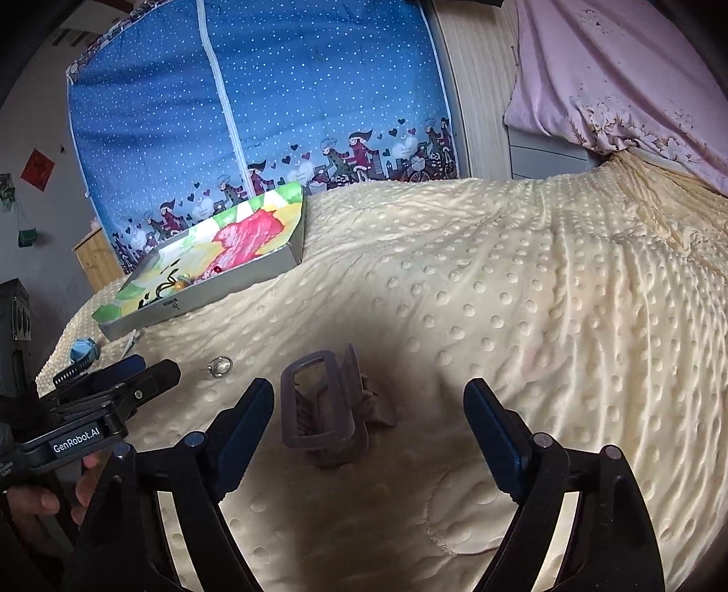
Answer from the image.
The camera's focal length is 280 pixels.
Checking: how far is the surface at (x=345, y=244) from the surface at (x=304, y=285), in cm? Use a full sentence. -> A straight line from the surface at (x=345, y=244) to the surface at (x=304, y=285) would be 6.8 centimetres long.
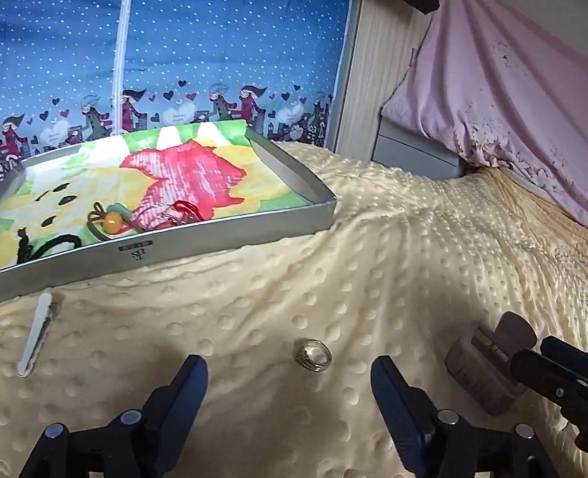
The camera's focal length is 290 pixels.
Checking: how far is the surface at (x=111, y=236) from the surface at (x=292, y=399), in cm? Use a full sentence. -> A straight line from the surface at (x=111, y=236) to the surface at (x=292, y=399) would be 18.9 centimetres long.
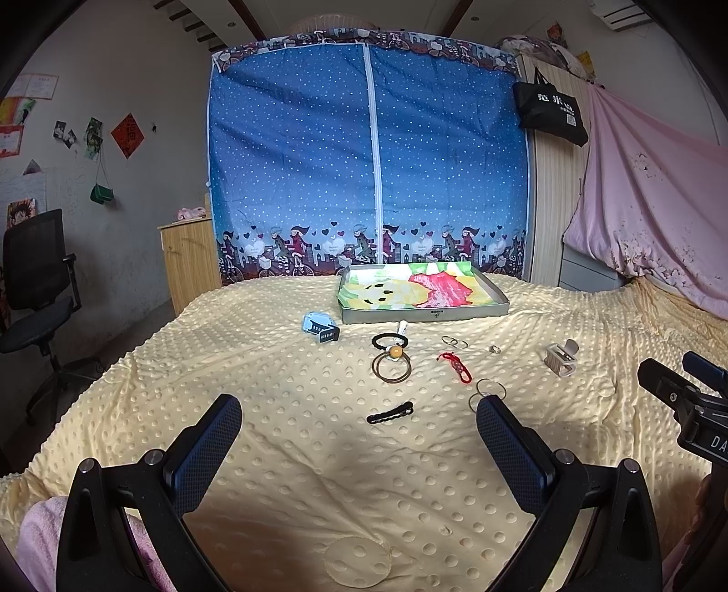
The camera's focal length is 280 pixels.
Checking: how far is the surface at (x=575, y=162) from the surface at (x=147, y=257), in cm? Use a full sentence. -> A straight line from the surface at (x=575, y=162) to the surface at (x=147, y=257) would be 317.7 centimetres long.
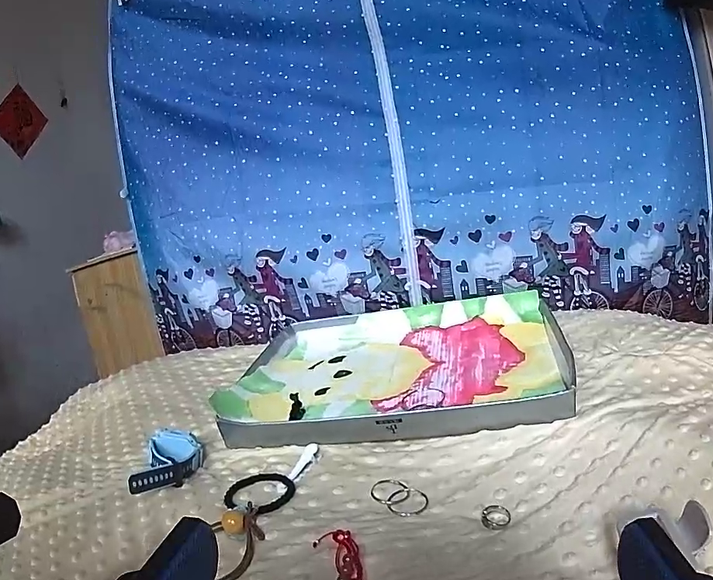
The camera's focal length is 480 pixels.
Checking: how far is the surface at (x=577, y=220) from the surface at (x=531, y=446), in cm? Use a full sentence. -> A straight line from the surface at (x=577, y=220) to the surface at (x=531, y=446) would be 76.7 centimetres long.
